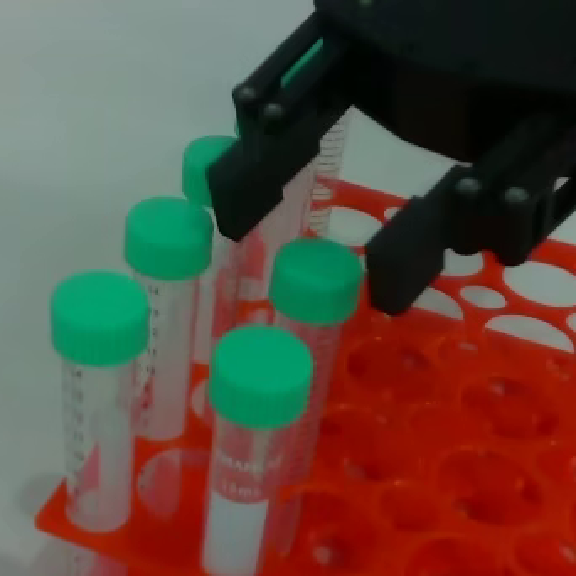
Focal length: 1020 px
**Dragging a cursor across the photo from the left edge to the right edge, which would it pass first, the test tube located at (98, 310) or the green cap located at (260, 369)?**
The test tube

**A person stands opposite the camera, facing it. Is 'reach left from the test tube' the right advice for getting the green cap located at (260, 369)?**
Yes

